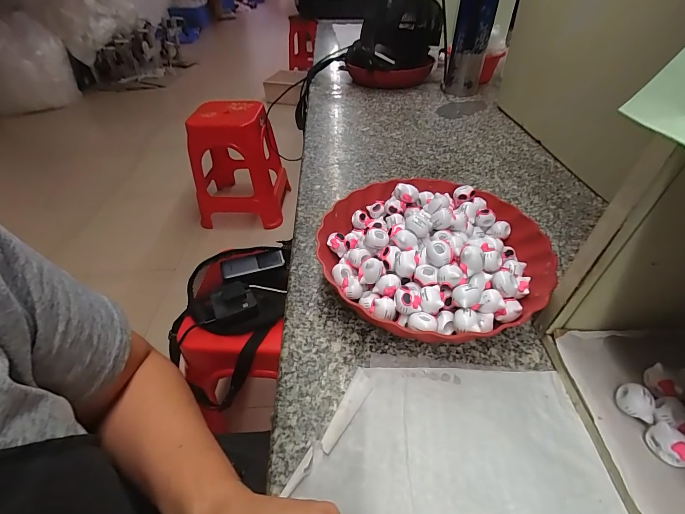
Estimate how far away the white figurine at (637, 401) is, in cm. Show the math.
Edges: (619, 386), (652, 423)
Actual span ≈ 3.7 cm
Span in pixels = sqrt((652 - 619)^2 + (423 - 386)^2) = 50 px
Focal length ≈ 340 px
Distance from the camera = focal length * actual span / span in pixels = 340 * 3.7 / 50 = 25.2 cm
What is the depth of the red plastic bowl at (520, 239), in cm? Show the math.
Edges: (315, 257), (557, 257)
Actual span ≈ 26.4 cm
Span in pixels = 557 - 315 = 242 px
Distance from the camera = focal length * actual span / span in pixels = 340 * 26.4 / 242 = 37.1 cm
